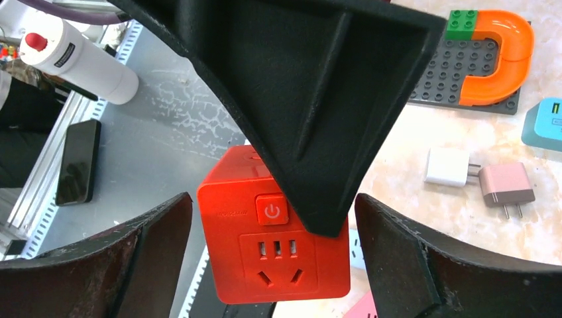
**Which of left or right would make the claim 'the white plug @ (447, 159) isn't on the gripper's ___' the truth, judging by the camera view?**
Left

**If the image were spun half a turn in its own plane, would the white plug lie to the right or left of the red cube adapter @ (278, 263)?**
Left

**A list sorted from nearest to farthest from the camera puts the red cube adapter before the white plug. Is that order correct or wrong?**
Correct

